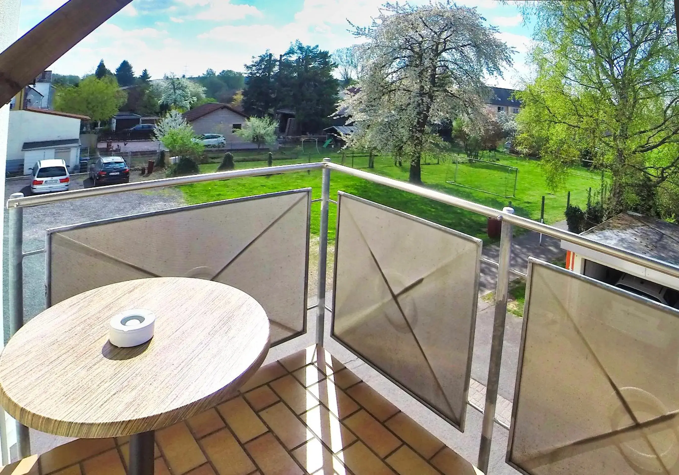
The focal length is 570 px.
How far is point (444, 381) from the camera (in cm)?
186.0
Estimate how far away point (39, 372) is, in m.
1.29
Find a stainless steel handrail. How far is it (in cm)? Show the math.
Position in the image: (156, 183)
Opposite edges: (7, 202), (322, 164)
Apparent size = sqrt((322 - 7)^2 + (202 - 164)^2) = 317 px
Real size ≈ 104.7 cm
Distance from the camera = focal length * real size / apparent size = 570 * 104.7 / 317 = 188.3 cm
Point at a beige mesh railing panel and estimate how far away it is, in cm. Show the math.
Position in the image: (198, 253)
Opposite edges: (49, 251), (306, 253)
Apparent size = sqrt((306 - 49)^2 + (253 - 251)^2) = 257 px
Real size ≈ 92.9 cm
Distance from the camera = focal length * real size / apparent size = 570 * 92.9 / 257 = 206.0 cm
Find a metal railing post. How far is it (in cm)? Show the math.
Position in the image: (17, 295)
Opposite edges: (15, 193), (23, 456)
Apparent size = sqrt((23 - 15)^2 + (456 - 193)^2) = 263 px
Real size ≈ 79.0 cm
Distance from the camera = focal length * real size / apparent size = 570 * 79.0 / 263 = 171.2 cm
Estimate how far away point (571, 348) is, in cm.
152.5
